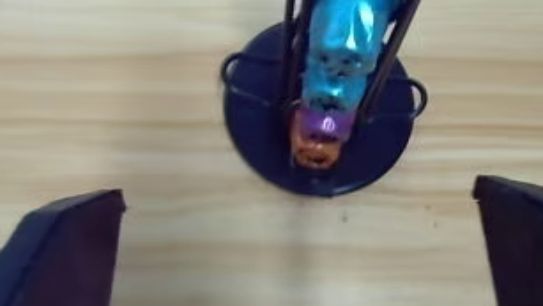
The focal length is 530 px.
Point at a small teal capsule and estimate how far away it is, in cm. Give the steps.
Position in the image: (358, 0)
Edge pixels: (311, 15), (386, 30)
Size in pixels = √((386 − 311)² + (30 − 15)²) = 76 px
Real size ≈ 2.6 cm
Depth = focal length × real size ÷ size in pixels = 530 × 2.6 ÷ 76 = 18.1 cm
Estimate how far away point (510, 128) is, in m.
0.318
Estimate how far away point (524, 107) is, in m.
0.322
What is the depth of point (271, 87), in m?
0.300
